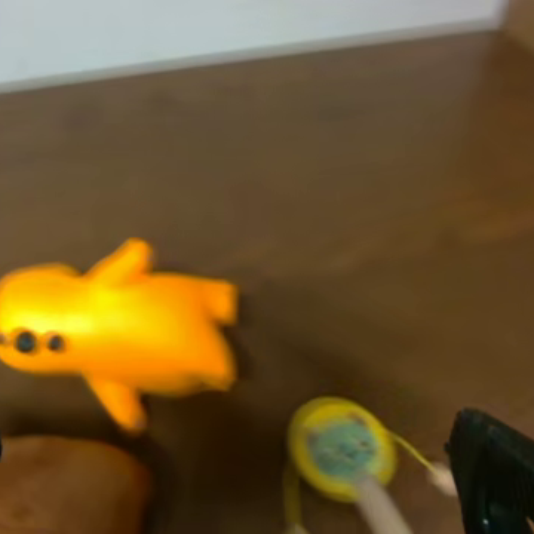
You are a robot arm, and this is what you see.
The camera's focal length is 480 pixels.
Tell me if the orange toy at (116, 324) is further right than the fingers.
No.
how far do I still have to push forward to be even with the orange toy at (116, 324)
Still 138 millimeters.
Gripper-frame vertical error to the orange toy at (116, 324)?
Move the gripper 57 millimeters down.
